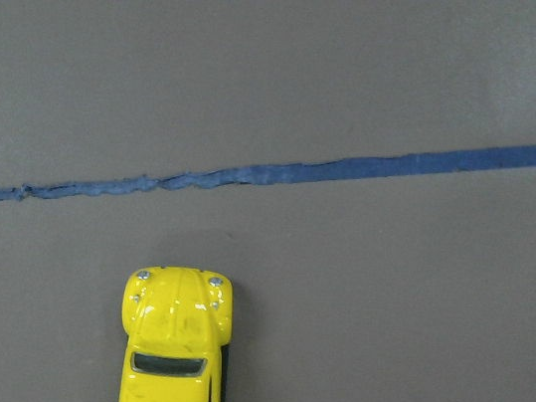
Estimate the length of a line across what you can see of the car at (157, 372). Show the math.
True size ≈ 4.2 cm
Edge pixels: (122, 370), (223, 377)
Apparent size = sqrt((223 - 122)^2 + (377 - 370)^2) = 101 px
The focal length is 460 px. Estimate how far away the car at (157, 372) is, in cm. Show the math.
Distance from the camera = focal length * true size / apparent size = 460 * 4.2 / 101 = 19.1 cm
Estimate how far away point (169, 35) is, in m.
0.23
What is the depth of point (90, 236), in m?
0.22
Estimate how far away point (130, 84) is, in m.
0.23
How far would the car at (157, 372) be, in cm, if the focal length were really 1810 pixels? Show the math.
Distance from the camera = focal length * true size / apparent size = 1810 * 4.2 / 101 = 75.3 cm
